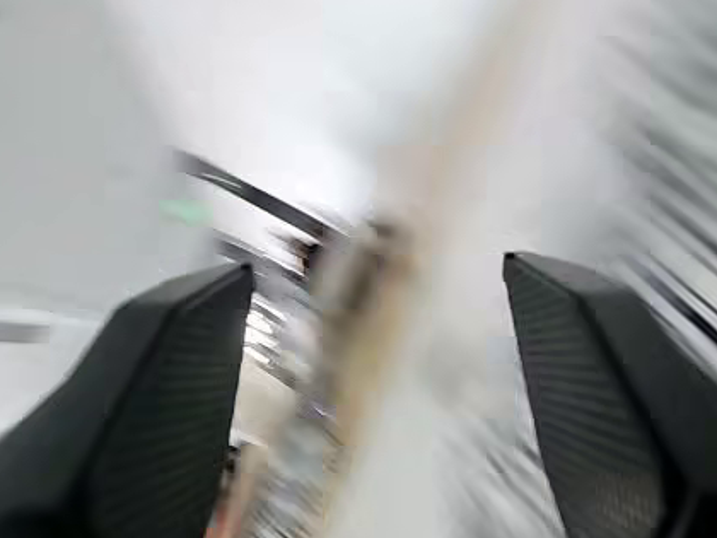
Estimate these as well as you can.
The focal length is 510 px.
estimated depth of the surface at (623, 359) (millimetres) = 63
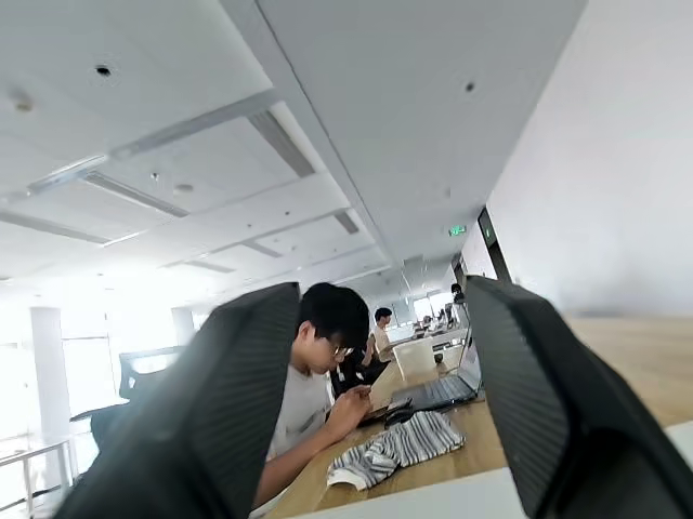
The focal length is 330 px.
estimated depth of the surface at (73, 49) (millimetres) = 1099
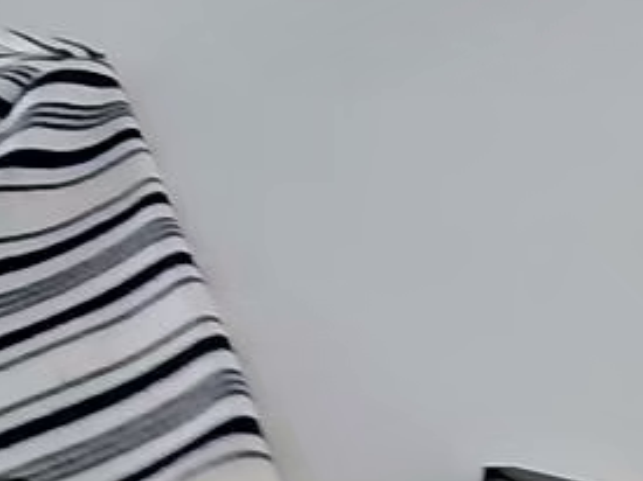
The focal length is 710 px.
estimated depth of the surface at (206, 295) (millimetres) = 127
